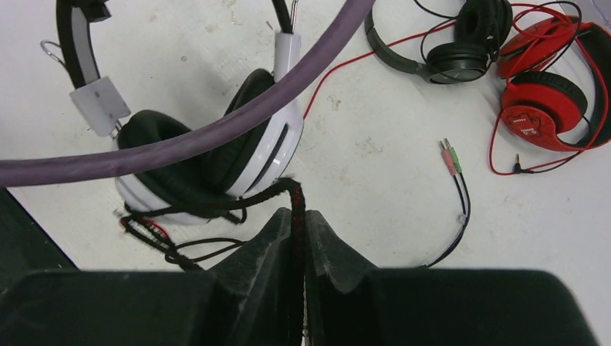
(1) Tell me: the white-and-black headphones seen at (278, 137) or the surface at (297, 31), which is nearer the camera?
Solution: The nearer one is the white-and-black headphones seen at (278, 137).
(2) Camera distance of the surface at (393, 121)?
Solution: 42.8 cm.
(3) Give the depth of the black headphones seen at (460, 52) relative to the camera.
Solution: I'd estimate 37.4 cm.
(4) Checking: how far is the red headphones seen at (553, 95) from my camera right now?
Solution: It's about 37.1 cm away.
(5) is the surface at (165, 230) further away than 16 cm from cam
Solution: yes
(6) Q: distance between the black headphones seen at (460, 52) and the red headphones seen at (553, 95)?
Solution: That's roughly 11.4 cm.
